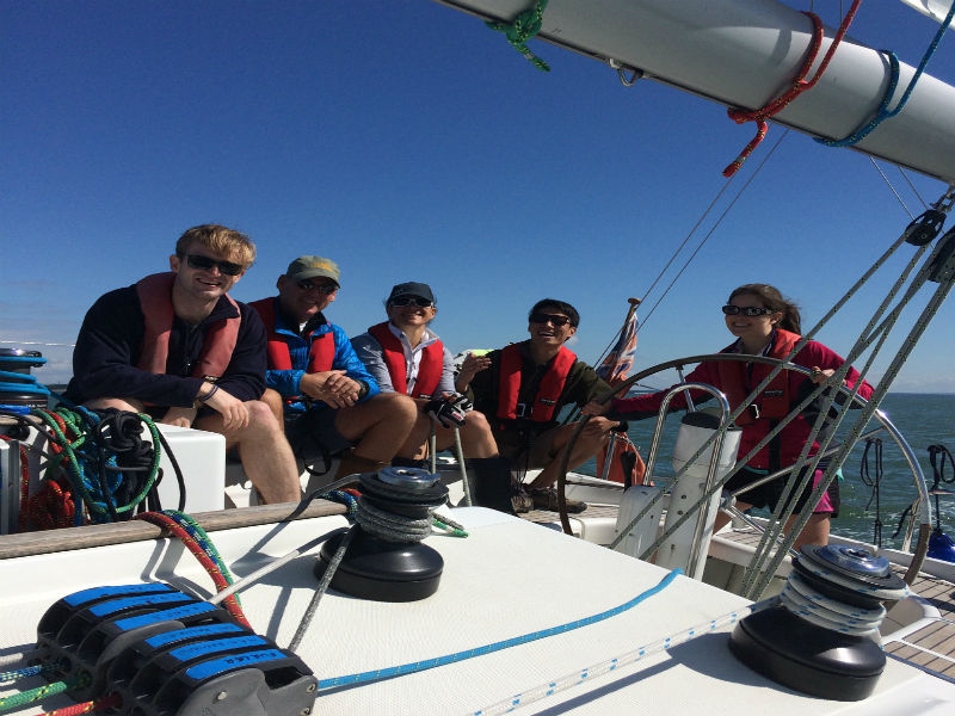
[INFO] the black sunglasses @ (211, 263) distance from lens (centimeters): 264.6
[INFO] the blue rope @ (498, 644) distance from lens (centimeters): 140.5
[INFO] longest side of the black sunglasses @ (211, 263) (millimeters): 171
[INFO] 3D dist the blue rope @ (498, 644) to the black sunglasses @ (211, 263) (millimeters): 1665
